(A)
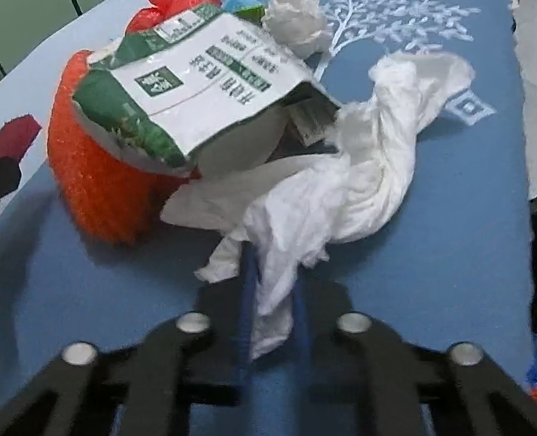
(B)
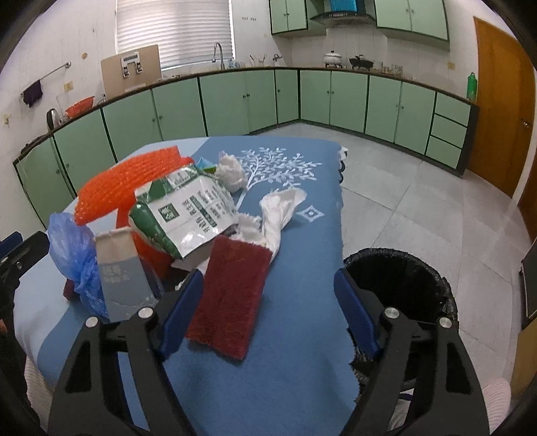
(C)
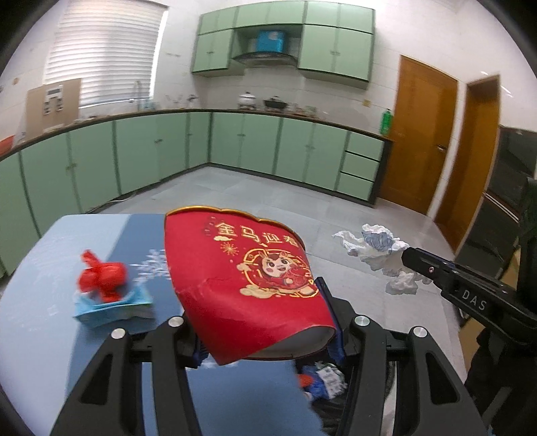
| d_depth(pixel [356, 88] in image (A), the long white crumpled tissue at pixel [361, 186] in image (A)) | 75 mm |
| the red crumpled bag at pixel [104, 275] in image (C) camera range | 220 mm |
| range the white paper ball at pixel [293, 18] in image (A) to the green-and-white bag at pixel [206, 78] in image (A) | 119 mm |
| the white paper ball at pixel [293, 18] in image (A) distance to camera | 204 mm |
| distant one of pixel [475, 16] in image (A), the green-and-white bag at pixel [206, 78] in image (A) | Pixel [475, 16] in image (A) |
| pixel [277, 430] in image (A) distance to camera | 106 mm |
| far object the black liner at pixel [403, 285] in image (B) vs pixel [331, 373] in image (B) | The black liner at pixel [403, 285] in image (B) |
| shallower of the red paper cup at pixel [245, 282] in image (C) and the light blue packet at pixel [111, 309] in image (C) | The red paper cup |
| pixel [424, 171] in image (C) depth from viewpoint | 2006 mm |
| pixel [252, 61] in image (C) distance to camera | 1993 mm |
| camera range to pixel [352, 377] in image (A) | 69 mm |
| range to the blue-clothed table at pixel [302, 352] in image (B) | 125 mm |
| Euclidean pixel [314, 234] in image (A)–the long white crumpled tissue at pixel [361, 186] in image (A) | 28 mm |
